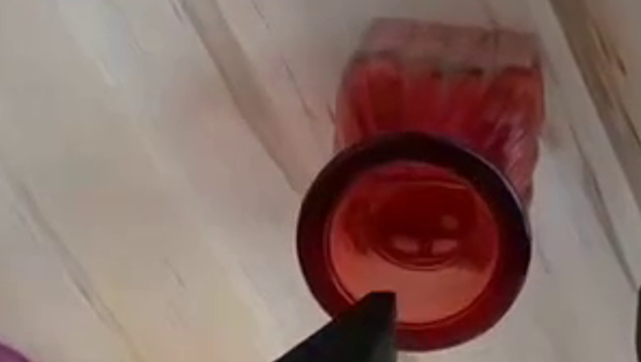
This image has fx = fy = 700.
Is point (568,105) more remote from the camera than point (384,347)? yes
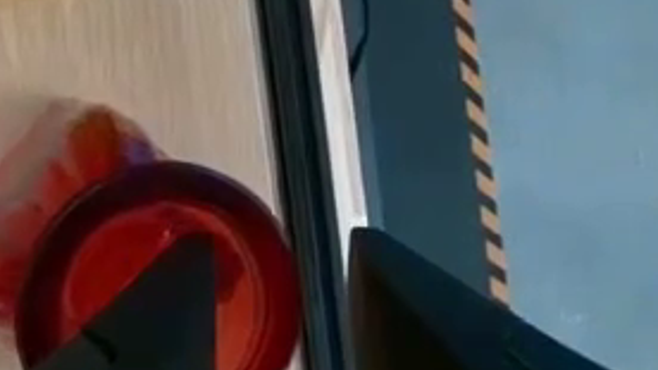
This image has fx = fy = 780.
Is point (377,118) more remote from the camera than point (475,359)? yes
